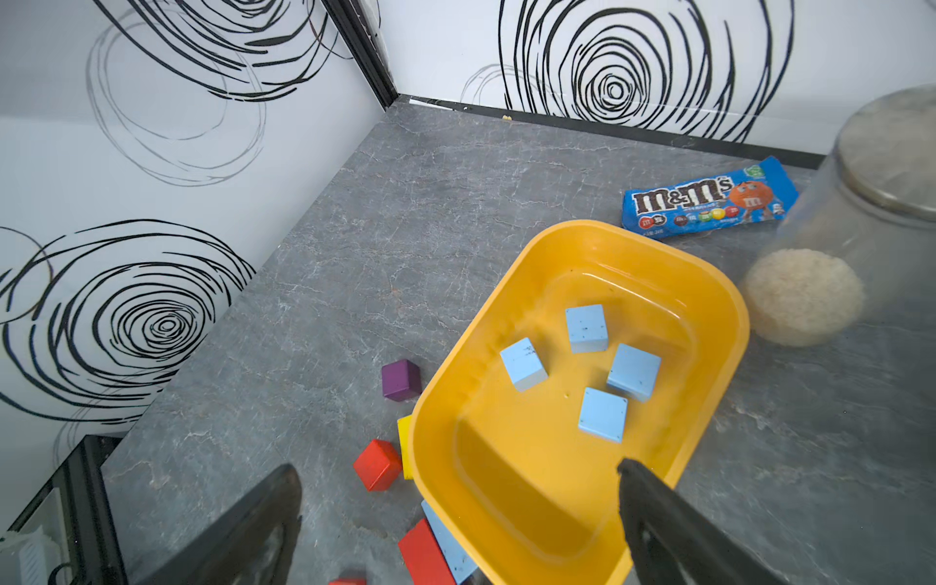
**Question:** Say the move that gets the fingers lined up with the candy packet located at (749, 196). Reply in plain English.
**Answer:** Move 25.8 centimetres to the right and 2.8 centimetres up.

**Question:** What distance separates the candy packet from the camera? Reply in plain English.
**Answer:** The camera is 29.2 centimetres from the candy packet.

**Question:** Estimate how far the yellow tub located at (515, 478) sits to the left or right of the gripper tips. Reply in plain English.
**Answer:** Probably 4.6 centimetres to the right.

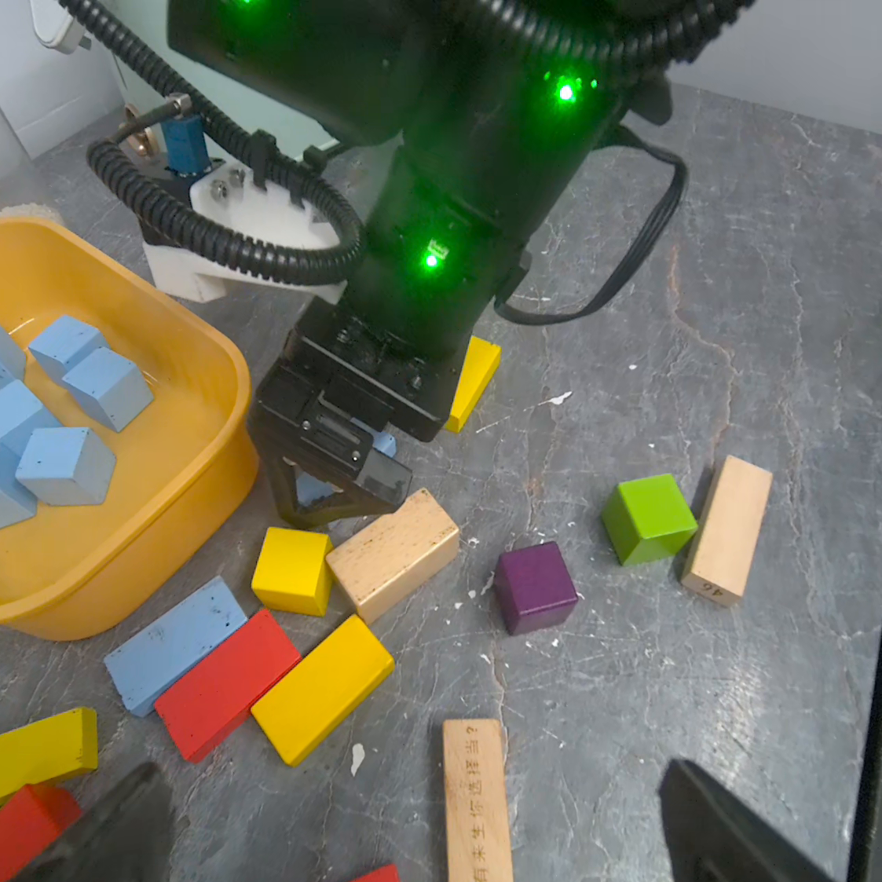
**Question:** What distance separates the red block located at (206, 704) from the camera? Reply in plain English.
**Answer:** The camera is 23.0 centimetres from the red block located at (206, 704).

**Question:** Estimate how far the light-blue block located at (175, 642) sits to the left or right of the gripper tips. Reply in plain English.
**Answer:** Probably 11.0 centimetres to the left.

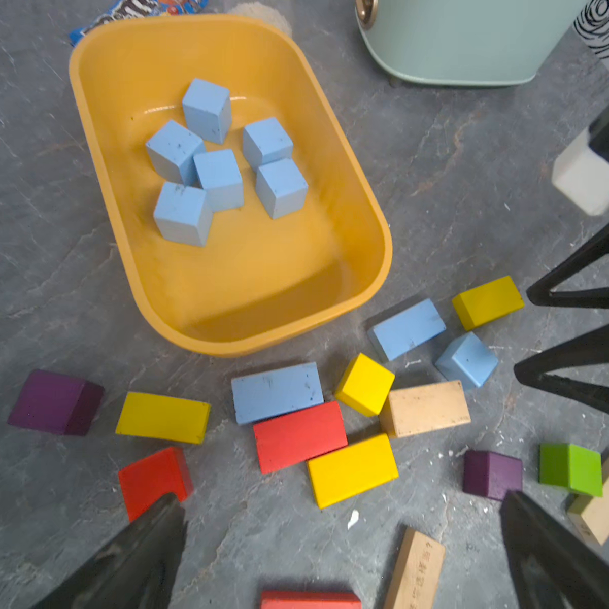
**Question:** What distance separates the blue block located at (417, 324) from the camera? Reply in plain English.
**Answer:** The camera is 27.9 centimetres from the blue block located at (417, 324).

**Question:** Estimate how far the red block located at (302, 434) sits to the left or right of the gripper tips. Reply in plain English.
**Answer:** Probably 2.7 centimetres to the left.

